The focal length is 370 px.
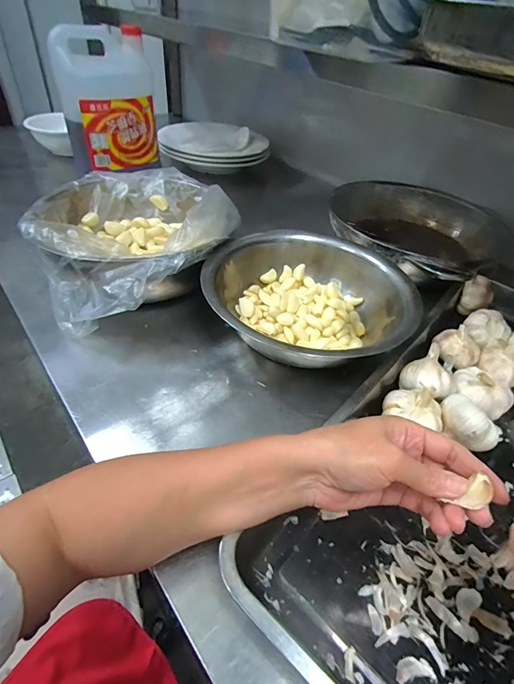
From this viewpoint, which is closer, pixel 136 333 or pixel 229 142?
pixel 136 333

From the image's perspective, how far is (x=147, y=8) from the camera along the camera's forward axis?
3.617ft

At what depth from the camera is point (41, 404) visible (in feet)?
4.800

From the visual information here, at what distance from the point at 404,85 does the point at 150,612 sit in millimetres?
1447

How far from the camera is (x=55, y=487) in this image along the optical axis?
29.8 centimetres

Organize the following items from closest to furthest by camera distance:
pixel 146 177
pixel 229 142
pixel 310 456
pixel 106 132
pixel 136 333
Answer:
pixel 310 456 < pixel 136 333 < pixel 146 177 < pixel 106 132 < pixel 229 142

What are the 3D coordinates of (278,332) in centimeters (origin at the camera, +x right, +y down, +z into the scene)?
(2.9, -1.3, 50.0)

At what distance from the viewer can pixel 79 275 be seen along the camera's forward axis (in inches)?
18.63

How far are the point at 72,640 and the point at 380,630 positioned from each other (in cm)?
43.7

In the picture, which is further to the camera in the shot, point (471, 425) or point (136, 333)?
point (136, 333)

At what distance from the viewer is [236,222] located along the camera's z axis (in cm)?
57.5

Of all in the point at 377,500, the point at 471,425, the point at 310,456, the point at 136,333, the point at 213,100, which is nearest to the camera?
the point at 310,456

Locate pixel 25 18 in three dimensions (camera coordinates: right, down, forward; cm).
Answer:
(-93.5, -130.7, 149.3)

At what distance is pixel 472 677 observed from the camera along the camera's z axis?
0.889ft

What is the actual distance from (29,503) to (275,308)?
354 millimetres

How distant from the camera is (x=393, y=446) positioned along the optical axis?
25.3 centimetres

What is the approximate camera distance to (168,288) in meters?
0.524

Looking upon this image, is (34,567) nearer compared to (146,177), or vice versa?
(34,567)

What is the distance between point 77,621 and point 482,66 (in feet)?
2.721

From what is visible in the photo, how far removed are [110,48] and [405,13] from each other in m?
0.585

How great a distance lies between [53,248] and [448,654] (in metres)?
0.576

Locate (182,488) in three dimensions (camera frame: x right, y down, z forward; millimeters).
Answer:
(-56, 110, 277)

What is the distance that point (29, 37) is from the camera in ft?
4.961
